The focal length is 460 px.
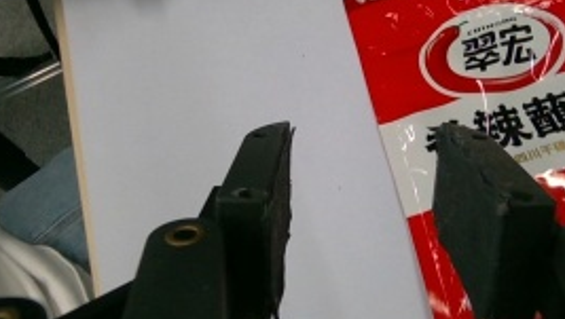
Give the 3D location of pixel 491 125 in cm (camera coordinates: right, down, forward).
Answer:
(11.6, -1.9, 24.5)

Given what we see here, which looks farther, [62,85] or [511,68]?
[62,85]

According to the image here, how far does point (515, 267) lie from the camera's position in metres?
0.070

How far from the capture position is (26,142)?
1287 mm

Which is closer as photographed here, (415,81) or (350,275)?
(350,275)

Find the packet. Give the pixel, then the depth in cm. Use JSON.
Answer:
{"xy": [549, 115], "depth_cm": 23.7}

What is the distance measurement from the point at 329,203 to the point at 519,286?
0.196m

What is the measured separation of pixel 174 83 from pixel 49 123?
109.7 cm

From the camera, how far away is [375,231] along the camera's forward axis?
0.831 feet

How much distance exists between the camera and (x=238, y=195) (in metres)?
0.075

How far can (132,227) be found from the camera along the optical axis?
0.305 meters

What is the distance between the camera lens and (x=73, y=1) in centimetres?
40.3

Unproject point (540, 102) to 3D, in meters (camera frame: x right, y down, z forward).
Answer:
(0.143, -0.032, 0.242)

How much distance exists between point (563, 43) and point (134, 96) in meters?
0.288

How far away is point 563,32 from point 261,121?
0.630 feet

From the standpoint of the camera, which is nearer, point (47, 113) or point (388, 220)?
point (388, 220)

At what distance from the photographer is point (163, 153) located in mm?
317

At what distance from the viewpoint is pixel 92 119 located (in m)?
0.348
